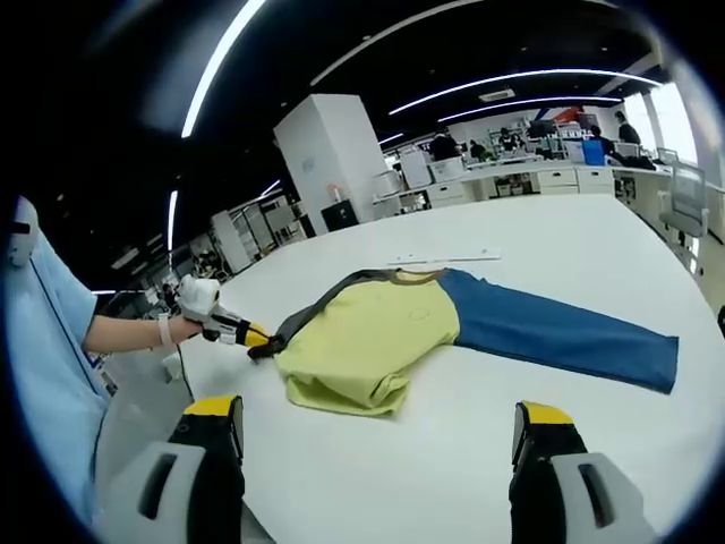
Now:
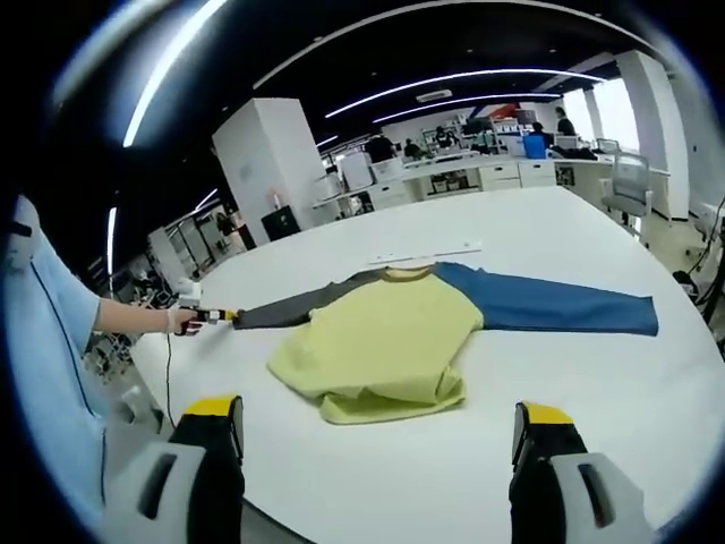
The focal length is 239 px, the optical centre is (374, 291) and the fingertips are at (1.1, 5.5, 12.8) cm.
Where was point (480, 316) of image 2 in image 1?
[457, 330]
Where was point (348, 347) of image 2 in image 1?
[330, 340]
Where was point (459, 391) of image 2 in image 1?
[391, 402]
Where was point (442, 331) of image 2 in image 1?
[411, 339]
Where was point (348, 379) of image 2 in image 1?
[311, 366]
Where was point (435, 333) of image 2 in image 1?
[404, 340]
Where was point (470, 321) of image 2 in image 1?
[441, 333]
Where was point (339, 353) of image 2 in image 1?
[321, 344]
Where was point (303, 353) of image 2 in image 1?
[294, 340]
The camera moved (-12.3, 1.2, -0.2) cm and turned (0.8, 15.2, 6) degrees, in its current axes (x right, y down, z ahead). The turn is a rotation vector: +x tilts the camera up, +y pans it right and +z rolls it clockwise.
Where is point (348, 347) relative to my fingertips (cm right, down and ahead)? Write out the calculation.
In image 1: (330, 340)
Lens distortion: small
Corrected for the turn = (330, 340) rotated by (-0.8, -15.2, -6) degrees = (266, 356)
Shift in x = 266 - 348 = -82 px
Pixels from centre = 266 - 374 = -108 px
Depth = (focal length × move right - pixels from centre × move ahead) / shift = (239 × (-12.3) - (-108) × (-0.2)) / (-82) = (-2939.7 - 21.6) / (-82) = -2961.3 / (-82) = 36.1 cm
Right of the camera ≈ -4.1 cm
Down from the camera ≈ 8.7 cm
From the fingertips = (right, down, depth) - fingertips = (-4.1, 8.7, 36.1) - (1.1, 5.5, 12.8) = (-5.2, 3.2, 23.3) cm
Between the fingers? no
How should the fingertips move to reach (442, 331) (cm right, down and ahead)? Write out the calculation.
In image 1: (411, 339)
Lens distortion: small
Corrected for the turn = (411, 339) rotated by (-0.8, -15.2, -6) degrees = (352, 341)
Shift in x = 352 - 442 = -90 px
Pixels from centre = 352 - 374 = -22 px
Depth = (focal length × move right - pixels from centre × move ahead) / shift = (239 × (-12.3) - (-22) × (-0.2)) / (-90) = (-2939.7 - 4.4) / (-90) = -2944.1 / (-90) = 32.7 cm
Right of the camera ≈ 9.6 cm
Down from the camera ≈ 5.7 cm
From the fingertips = (right, down, depth) - fingertips = (9.6, 5.7, 32.7) - (1.1, 5.5, 12.8) = (8.5, 0.2, 19.9) cm
Between the fingers? no
